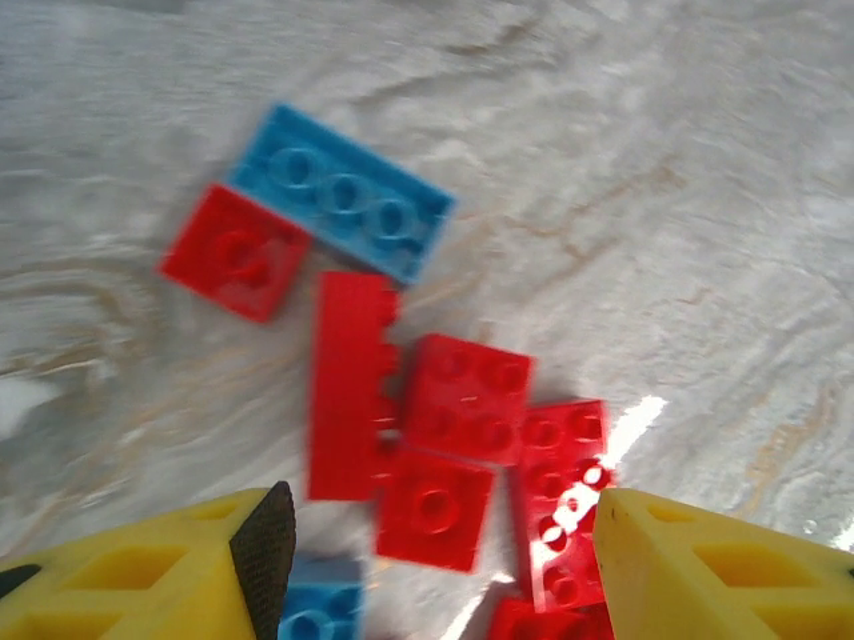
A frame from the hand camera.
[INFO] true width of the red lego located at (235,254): 3cm
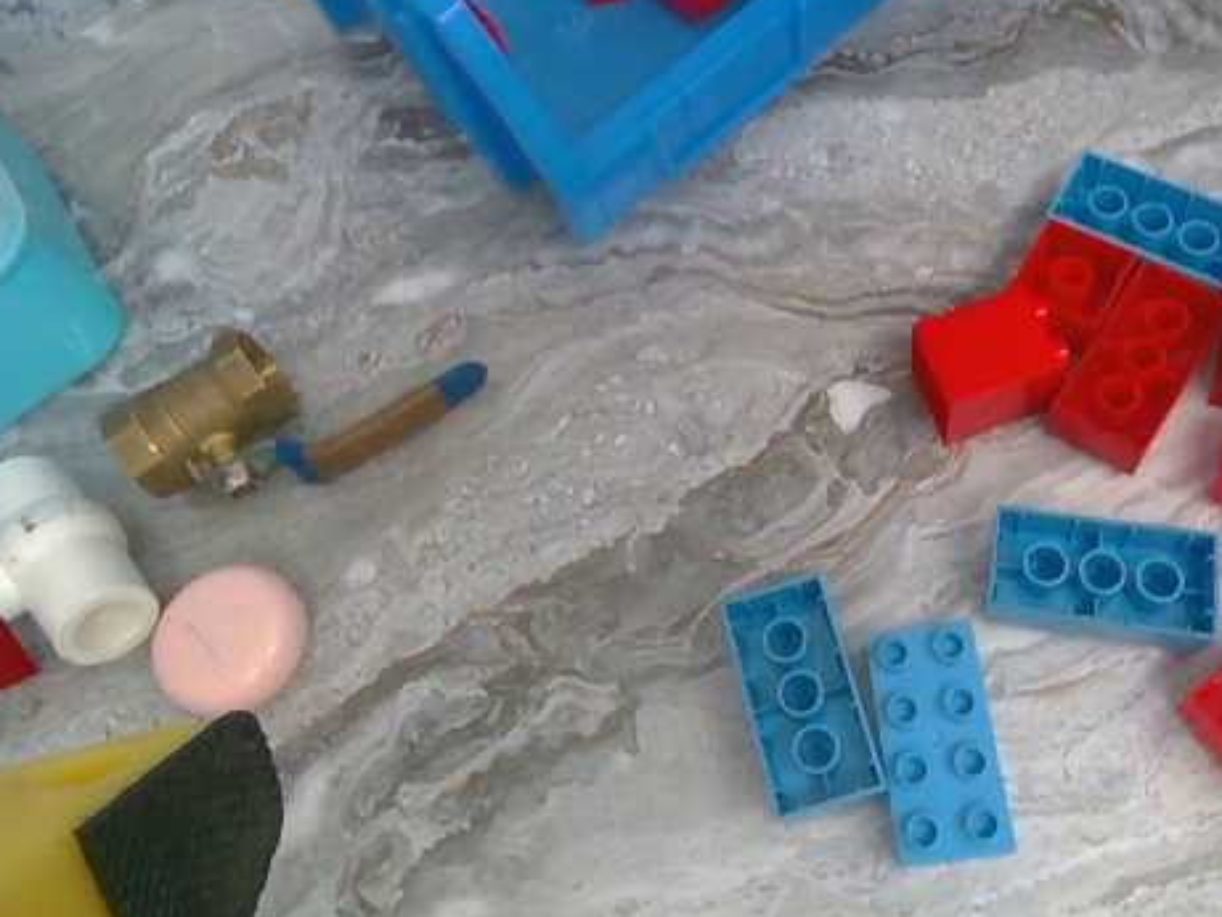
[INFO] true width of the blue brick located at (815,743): 3cm
